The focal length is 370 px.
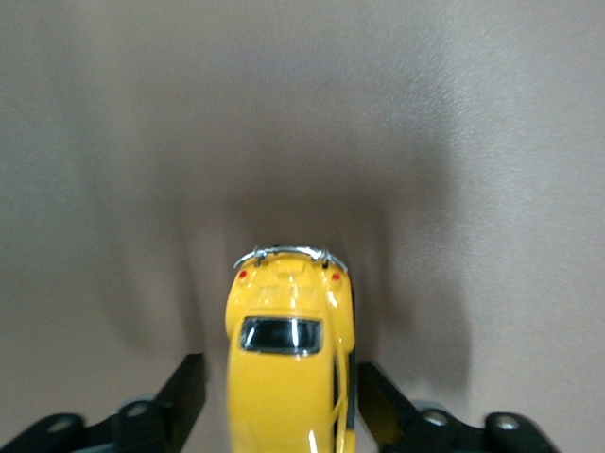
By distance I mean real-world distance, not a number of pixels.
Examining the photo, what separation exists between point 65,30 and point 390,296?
156 mm

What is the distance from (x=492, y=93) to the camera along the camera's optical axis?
0.380 ft

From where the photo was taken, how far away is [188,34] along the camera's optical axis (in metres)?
0.13

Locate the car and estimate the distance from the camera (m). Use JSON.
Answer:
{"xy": [288, 377], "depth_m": 0.108}

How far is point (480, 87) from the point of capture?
0.12 metres

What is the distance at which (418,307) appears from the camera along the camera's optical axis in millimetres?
136

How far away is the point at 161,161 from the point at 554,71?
0.14 m

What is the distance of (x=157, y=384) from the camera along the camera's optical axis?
0.16m

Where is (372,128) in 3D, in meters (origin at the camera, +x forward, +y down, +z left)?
(0.124, -0.035, -0.023)

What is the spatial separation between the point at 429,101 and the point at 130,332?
0.15 metres

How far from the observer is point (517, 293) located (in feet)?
0.42

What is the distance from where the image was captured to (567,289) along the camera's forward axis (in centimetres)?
12.5

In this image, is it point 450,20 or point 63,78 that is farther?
point 63,78

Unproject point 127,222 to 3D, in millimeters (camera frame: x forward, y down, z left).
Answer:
(148, -3, 72)

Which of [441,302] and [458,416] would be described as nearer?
[458,416]

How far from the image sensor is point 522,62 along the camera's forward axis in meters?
0.11

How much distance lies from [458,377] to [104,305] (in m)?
0.15
